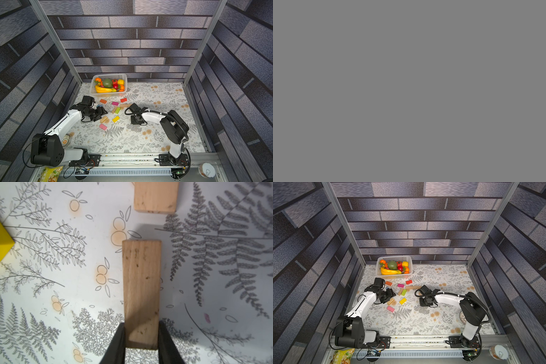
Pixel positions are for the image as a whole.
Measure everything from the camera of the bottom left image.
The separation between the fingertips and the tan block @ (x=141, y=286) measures 1.5 in.
